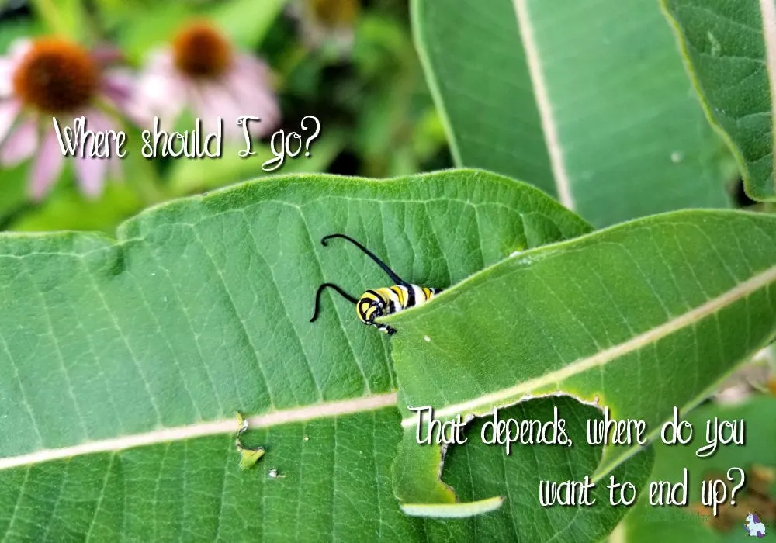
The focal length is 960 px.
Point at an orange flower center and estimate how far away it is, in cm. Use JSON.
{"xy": [56, 76], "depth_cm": 37.2}
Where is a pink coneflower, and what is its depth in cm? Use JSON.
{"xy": [206, 83], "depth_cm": 41.4}
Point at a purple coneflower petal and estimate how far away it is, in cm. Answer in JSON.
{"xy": [94, 165], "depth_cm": 37.0}
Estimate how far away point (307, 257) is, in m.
0.237
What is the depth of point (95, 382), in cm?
23.0
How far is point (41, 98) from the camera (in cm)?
36.9
